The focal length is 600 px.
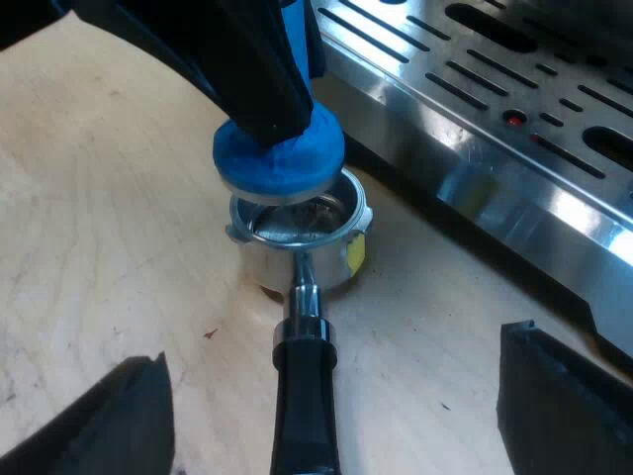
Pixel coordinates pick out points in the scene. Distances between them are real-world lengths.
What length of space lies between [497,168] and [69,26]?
0.325 meters

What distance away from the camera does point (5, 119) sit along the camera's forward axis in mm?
360

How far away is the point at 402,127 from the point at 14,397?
0.669ft

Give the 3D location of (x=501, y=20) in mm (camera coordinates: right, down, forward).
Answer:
(95, -123, 328)

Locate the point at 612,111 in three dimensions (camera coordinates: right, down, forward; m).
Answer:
(0.131, -0.062, 0.278)

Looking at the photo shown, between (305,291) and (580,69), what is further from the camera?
(580,69)

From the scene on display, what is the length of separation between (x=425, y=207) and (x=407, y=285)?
0.173ft

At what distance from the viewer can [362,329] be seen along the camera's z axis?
0.268 meters

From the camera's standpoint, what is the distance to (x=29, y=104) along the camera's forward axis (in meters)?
0.369

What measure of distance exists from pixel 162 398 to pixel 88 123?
0.966 feet

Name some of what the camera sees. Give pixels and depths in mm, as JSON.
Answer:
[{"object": "tamper", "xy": [281, 158], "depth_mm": 219}]

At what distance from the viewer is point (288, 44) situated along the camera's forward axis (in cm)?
18.5

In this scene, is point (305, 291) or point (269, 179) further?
point (305, 291)

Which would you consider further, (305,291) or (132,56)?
(132,56)

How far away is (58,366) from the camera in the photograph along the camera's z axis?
0.257 m

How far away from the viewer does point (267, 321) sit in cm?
27.1

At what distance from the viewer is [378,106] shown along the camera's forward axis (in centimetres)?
29.0

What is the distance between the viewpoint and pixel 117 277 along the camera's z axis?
286 millimetres
